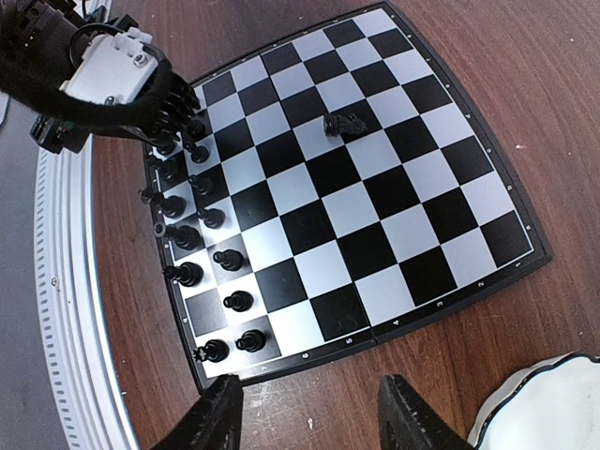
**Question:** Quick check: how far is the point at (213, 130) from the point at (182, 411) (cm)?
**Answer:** Approximately 24.7 centimetres

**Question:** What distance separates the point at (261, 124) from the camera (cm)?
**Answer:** Approximately 25.1 centimetres

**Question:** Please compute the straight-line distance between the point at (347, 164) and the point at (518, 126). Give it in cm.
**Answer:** Approximately 15.5 centimetres

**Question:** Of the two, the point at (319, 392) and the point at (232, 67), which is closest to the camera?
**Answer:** The point at (319, 392)

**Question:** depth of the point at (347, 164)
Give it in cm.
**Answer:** Approximately 22.7 centimetres

